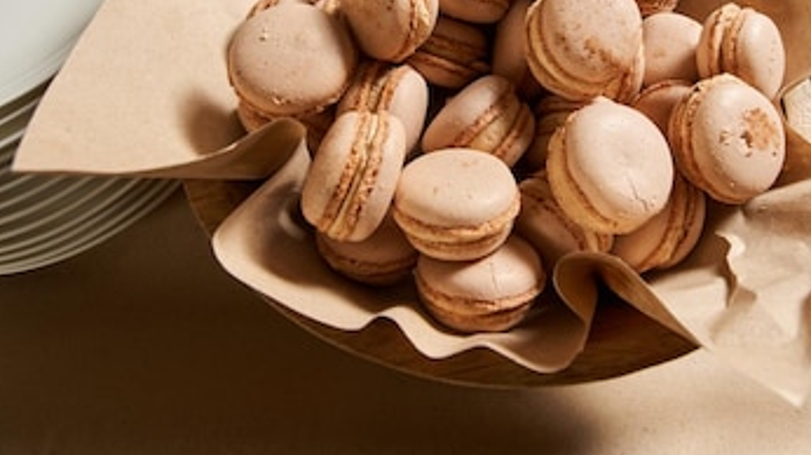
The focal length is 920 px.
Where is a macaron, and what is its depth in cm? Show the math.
Position in the image: (610, 167)
Edge pixels: (584, 106), (636, 228)
Size in pixels = sqrt((636 - 584)**2 + (228 - 106)**2) = 133 px
Actual size ~ 5.0 cm
Distance from the camera = focal length * actual size / size in pixels = 920 * 5.0 / 133 = 34.6 cm
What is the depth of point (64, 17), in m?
0.38
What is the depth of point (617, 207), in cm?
34.0
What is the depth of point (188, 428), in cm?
40.4
